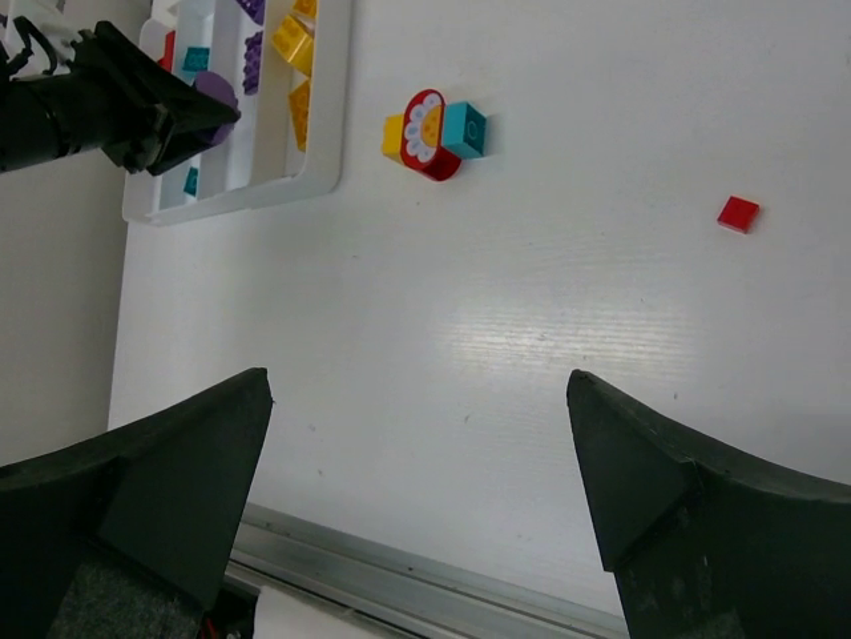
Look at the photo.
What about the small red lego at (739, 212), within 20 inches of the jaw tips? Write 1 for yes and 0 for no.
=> 1
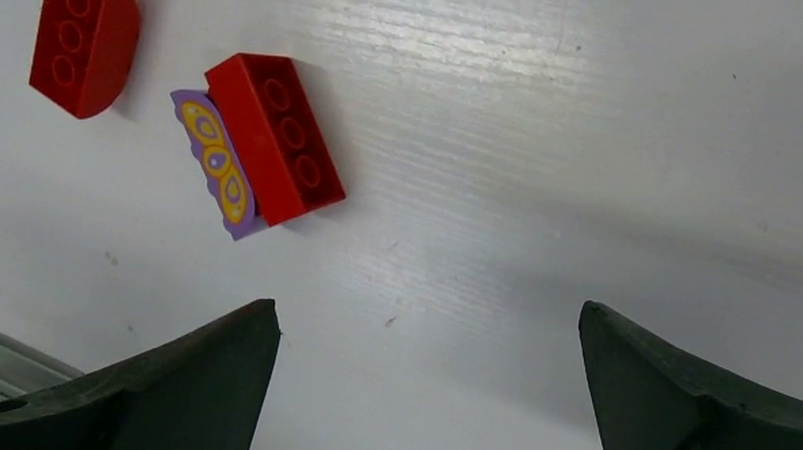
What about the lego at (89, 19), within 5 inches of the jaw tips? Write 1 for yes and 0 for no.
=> 0
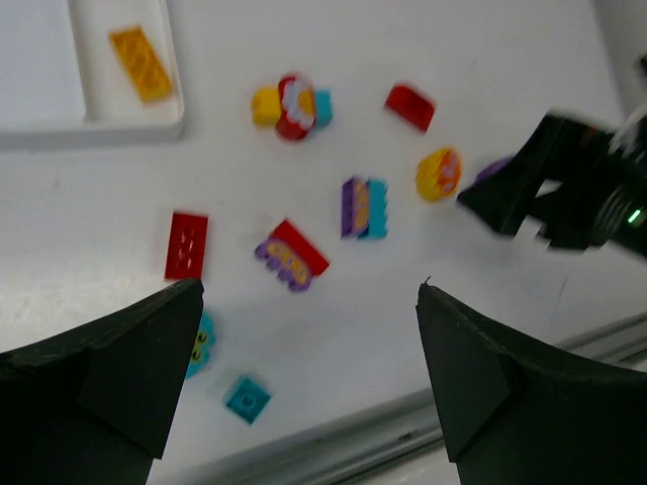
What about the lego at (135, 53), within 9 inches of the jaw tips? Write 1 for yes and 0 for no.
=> 0
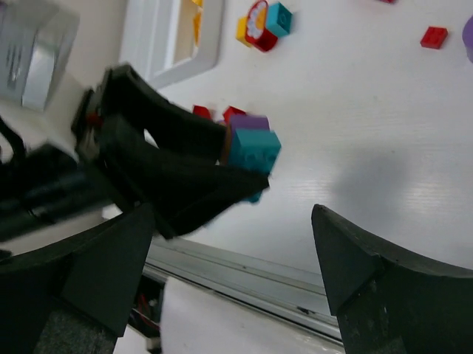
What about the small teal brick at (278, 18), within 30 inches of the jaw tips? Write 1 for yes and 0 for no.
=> 1
